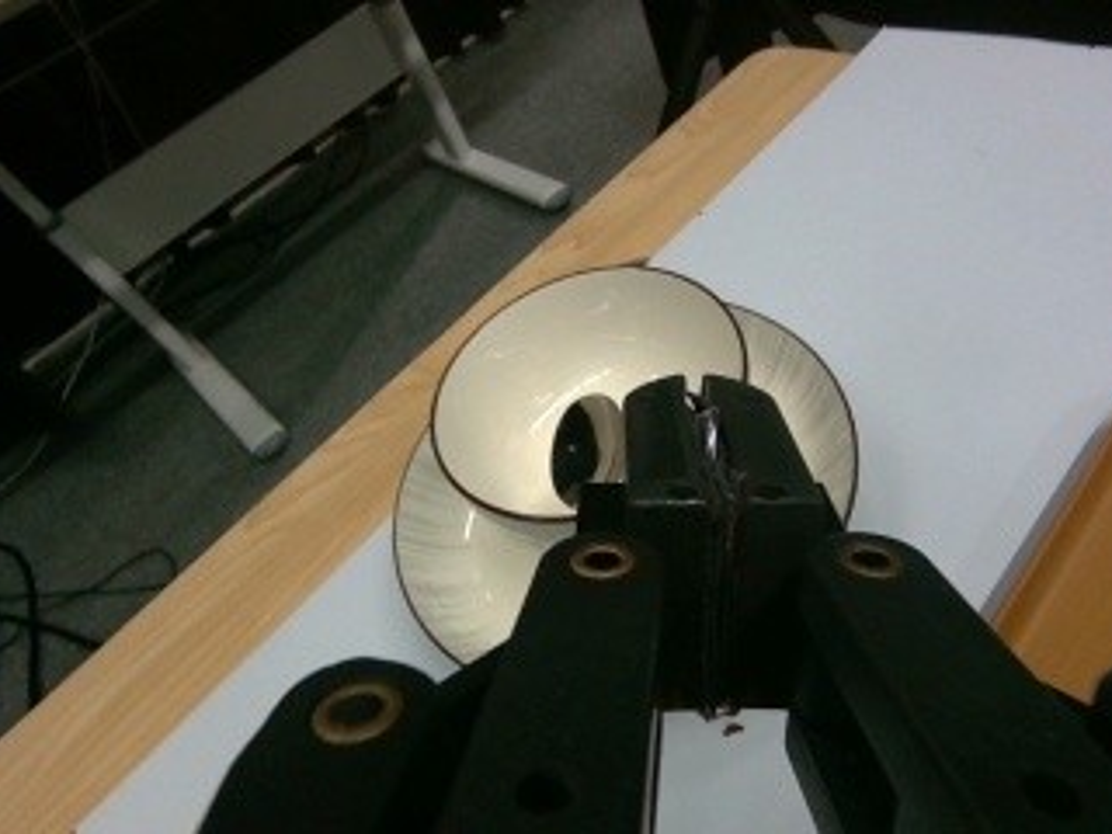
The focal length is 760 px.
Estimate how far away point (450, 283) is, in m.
1.554
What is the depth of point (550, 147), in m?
1.775
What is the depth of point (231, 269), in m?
1.829
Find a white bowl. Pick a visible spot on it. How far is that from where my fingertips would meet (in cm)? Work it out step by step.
Where the fingertips would meet: at (690, 460), depth ≈ 11.2 cm
White bowl: at (613, 328), depth ≈ 29.9 cm
Ahead = object depth - fingertip depth = 29.9 - 11.2 = 18.7 cm
Right of the fingertips ≈ -1.3 cm
Down from the fingertips ≈ -4.1 cm
Straight-line distance = √(ahead² + right² + down²) = √(18.7² + (-1.3)² + (-4.1)²) = 19.2 cm
